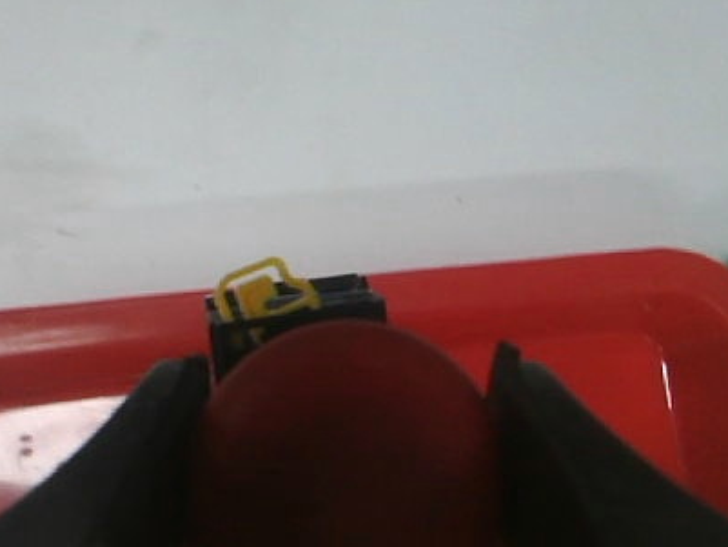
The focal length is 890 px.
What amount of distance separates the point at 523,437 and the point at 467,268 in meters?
0.156

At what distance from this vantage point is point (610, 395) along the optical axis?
0.295 metres

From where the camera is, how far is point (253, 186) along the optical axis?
0.281m

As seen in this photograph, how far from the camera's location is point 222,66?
0.285 metres

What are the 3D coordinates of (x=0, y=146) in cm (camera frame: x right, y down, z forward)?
(-11.1, -3.9, 26.9)

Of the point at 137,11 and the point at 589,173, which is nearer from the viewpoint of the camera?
the point at 137,11

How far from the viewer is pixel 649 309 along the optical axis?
0.279 metres

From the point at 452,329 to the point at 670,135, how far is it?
0.113 metres

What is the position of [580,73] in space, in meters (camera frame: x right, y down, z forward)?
(0.075, -0.070, 0.309)

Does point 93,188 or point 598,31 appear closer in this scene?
point 93,188

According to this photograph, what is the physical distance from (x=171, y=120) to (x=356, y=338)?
19.0 cm

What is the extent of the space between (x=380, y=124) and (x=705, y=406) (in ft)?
0.446

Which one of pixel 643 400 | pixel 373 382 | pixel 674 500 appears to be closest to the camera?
pixel 674 500

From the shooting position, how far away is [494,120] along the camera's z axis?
301 mm

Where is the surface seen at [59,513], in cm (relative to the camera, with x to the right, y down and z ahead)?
(-2.7, 2.1, 8.1)

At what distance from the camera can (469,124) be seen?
29.9cm

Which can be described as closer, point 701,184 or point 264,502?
point 264,502

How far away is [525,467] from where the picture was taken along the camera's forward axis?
103mm

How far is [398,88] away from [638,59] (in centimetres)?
8.8

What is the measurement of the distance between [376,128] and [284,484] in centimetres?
20.4

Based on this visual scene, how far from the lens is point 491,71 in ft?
0.993

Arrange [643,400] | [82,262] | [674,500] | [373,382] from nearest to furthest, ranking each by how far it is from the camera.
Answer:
[674,500] < [373,382] < [82,262] < [643,400]

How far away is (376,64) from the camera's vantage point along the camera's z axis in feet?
0.969
